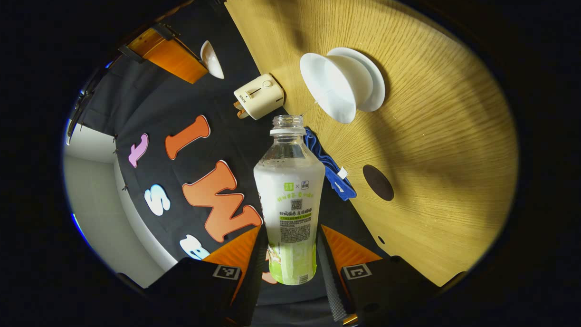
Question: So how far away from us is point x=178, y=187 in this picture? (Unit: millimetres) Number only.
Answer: 607

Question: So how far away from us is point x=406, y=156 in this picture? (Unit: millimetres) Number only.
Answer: 147

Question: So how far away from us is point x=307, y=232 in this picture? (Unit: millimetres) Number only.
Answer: 111

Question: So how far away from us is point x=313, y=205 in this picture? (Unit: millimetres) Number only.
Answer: 109

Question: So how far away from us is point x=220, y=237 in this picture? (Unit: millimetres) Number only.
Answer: 594

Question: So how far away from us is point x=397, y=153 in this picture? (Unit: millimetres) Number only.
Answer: 162

